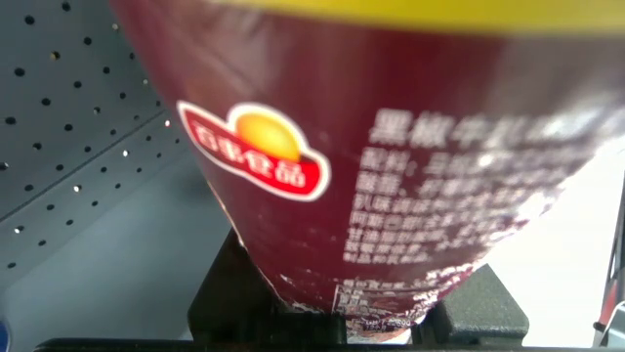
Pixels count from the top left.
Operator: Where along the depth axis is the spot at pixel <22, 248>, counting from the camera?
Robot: Approximately 0.256 m
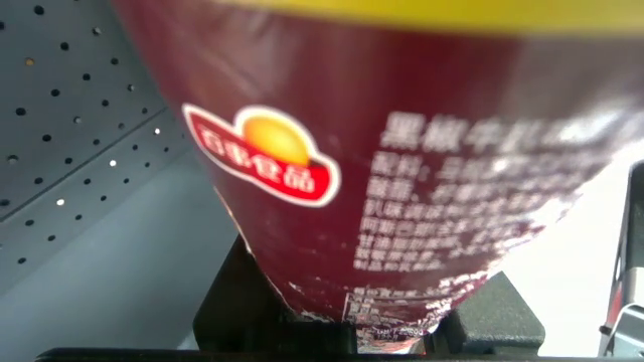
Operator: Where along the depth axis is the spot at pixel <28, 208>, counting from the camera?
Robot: Approximately 0.247 m
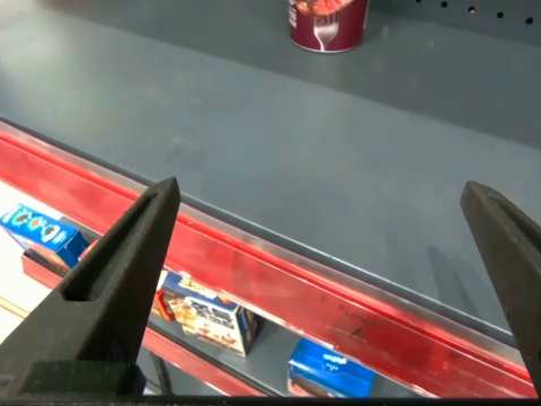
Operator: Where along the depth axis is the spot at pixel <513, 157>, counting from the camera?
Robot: Approximately 0.210 m
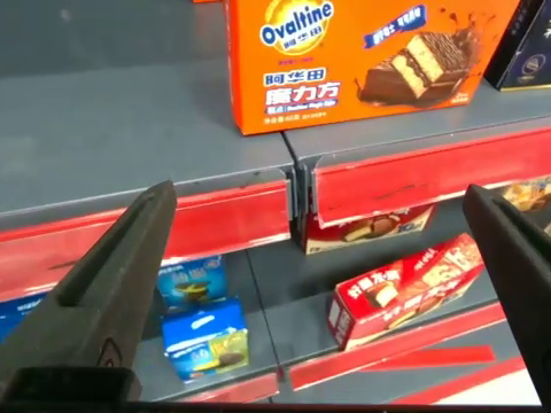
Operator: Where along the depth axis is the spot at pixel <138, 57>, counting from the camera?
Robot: Approximately 0.306 m
